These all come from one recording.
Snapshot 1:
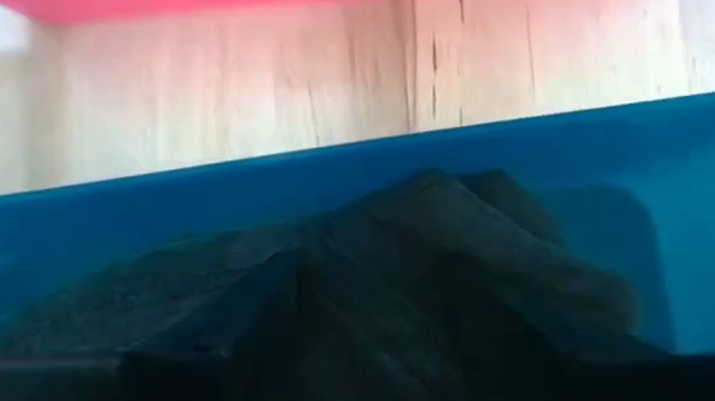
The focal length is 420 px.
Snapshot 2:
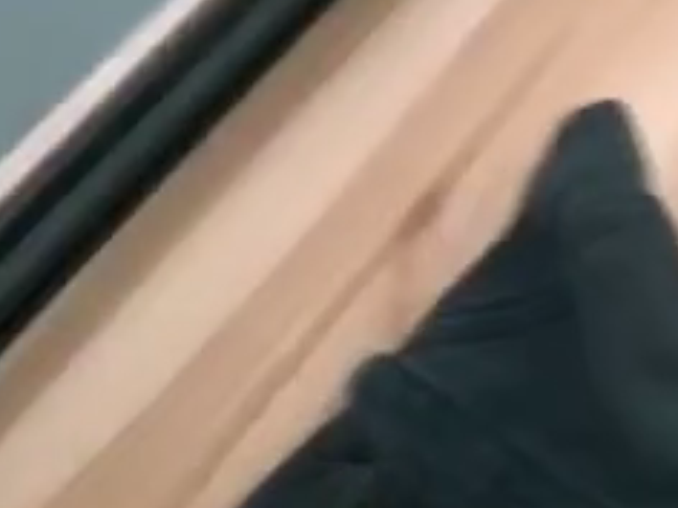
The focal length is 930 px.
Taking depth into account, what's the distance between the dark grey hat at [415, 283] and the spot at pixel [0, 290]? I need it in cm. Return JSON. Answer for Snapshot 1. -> {"result_cm": 14.0}
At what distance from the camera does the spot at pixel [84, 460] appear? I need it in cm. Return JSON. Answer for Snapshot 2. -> {"result_cm": 27.5}
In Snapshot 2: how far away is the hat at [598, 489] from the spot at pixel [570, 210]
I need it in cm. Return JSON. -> {"result_cm": 7.4}
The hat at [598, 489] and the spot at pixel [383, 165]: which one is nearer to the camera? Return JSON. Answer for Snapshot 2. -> {"result": "hat at [598, 489]"}
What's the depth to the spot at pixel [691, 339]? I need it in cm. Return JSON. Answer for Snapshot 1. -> {"result_cm": 13.8}
